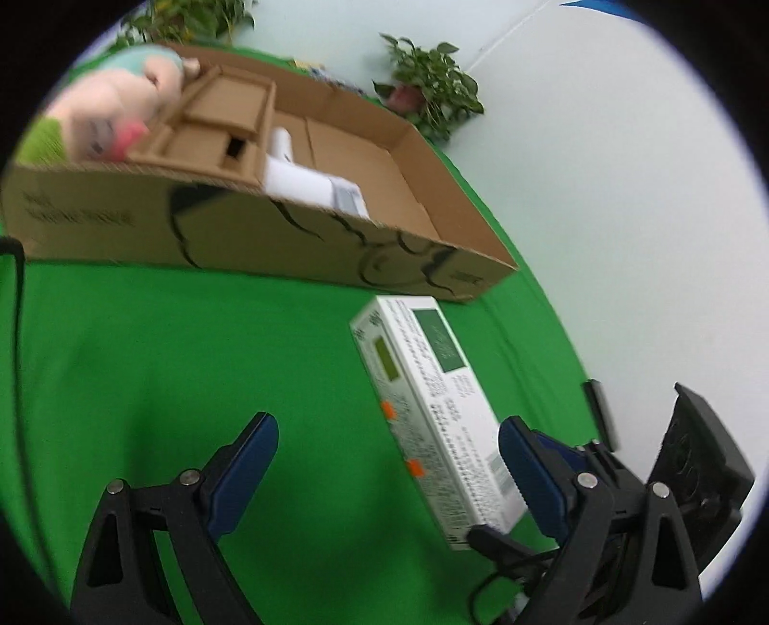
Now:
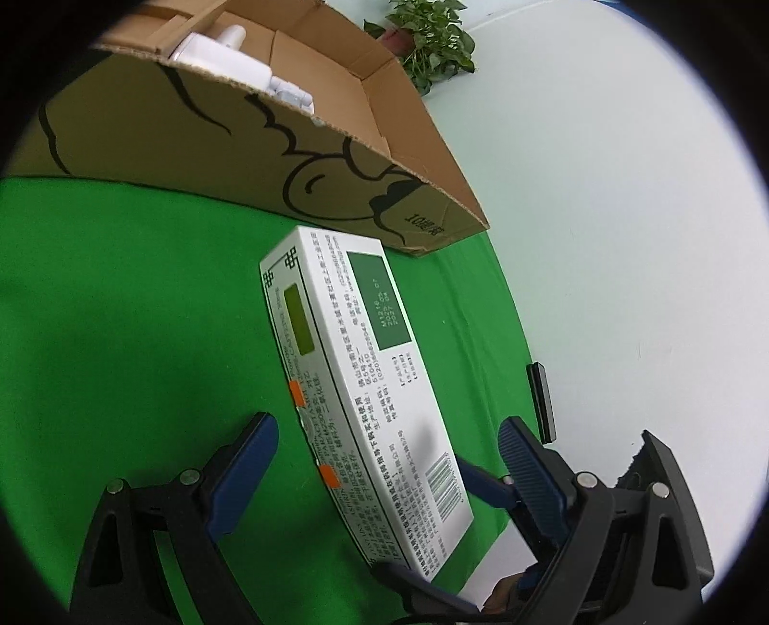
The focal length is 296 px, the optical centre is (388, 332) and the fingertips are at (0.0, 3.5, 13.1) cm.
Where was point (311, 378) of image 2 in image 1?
[399, 397]
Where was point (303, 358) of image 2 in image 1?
[392, 385]
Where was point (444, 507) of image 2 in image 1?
[502, 488]
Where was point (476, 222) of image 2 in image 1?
[507, 267]
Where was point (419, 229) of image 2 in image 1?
[463, 281]
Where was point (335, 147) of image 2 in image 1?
[392, 238]
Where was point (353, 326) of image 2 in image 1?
[423, 359]
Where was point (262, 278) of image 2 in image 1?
[352, 333]
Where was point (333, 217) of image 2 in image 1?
[396, 283]
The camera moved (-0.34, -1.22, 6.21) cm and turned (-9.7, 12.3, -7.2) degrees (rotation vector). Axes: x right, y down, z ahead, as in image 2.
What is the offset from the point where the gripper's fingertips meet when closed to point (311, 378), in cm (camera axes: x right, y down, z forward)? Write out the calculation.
Match in image 1: (399, 397)
Lens distortion: small
With the camera's turn undone = (399, 397) rotated by (9.7, -12.3, 7.2) degrees = (330, 343)
Shift in y = 343 − 378 = -35 px
Pixels from centre = 343 − 332 = 11 px
Depth = (focal length × move down − pixels from centre × move ahead) / shift = (296 × (-1.22) − 11 × 6.21) / (-35) = (-361.12 − 68.31) / (-35) = -429.43 / (-35) = 12.3 cm
Right of the camera = (x − centre x) × depth / focal length = (311 − 388) × 12.3 / 296 = -3.2 cm
Down from the camera = (y − centre y) × depth / focal length = (378 − 332) × 12.3 / 296 = 1.9 cm
From the fingertips = (right, down, depth) − fingertips = (-3.2, 1.9, 12.3) − (0.0, 3.5, 13.1) = (-3.2, -1.6, -0.8) cm
Would closing now pinch that exact spot? maybe
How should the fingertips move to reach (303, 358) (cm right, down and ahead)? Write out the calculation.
Match in image 1: (392, 385)
Lens distortion: small
With the camera's turn undone = (392, 385) rotated by (9.7, -12.3, 7.2) degrees = (324, 331)
Shift in y = 331 − 358 = -27 px
Pixels from centre = 331 − 332 = -1 px
Depth = (focal length × move down − pixels from centre × move ahead) / shift = (296 × (-1.22) − (-1) × 6.21) / (-27) = (-361.12 − (-6.21)) / (-27) = -354.91 / (-27) = 13.1 cm
Right of the camera = (x − centre x) × depth / focal length = (303 − 388) × 13.1 / 296 = -3.8 cm
Down from the camera = (y − centre y) × depth / focal length = (358 − 332) × 13.1 / 296 = 1.2 cm
From the fingertips = (right, down, depth) − fingertips = (-3.8, 1.2, 13.1) − (0.0, 3.5, 13.1) = (-3.8, -2.3, 0.0) cm
Would closing now pinch that exact spot? no
